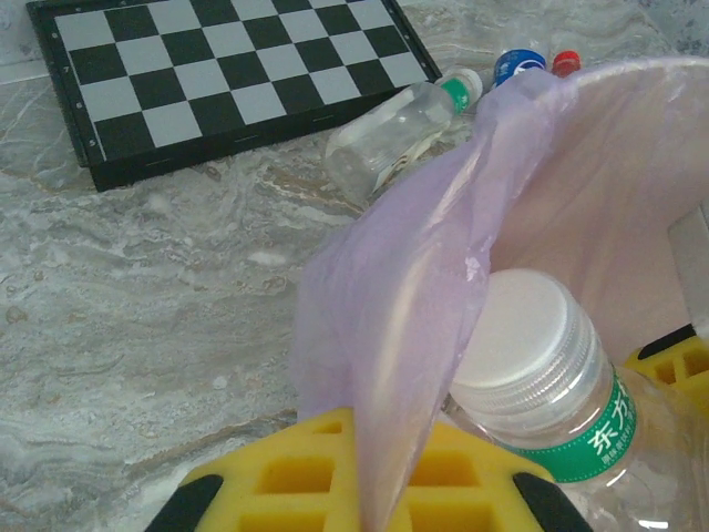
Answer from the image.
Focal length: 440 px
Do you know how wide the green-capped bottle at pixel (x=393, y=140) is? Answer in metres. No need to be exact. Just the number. 0.07
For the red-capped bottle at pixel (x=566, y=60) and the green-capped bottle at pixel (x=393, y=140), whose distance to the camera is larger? red-capped bottle
